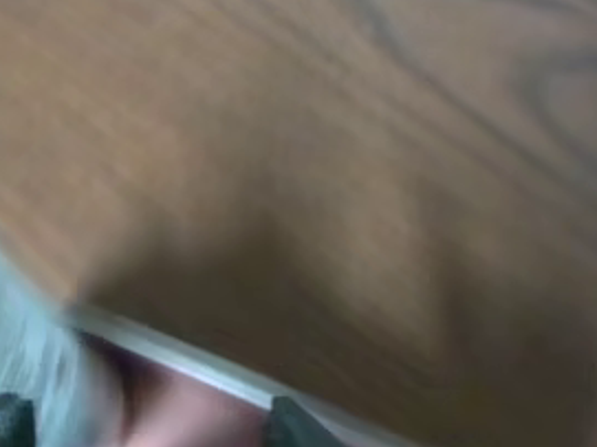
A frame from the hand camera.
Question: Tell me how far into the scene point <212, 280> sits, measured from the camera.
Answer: Approx. 0.301 metres

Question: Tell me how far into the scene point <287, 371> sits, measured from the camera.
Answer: Approx. 0.293 metres

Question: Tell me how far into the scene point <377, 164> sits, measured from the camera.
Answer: Approx. 0.321 metres

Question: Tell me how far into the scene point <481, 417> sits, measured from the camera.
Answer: Approx. 0.294 metres

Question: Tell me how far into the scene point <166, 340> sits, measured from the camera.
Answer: Approx. 0.292 metres

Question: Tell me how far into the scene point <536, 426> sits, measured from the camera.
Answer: Approx. 0.295 metres

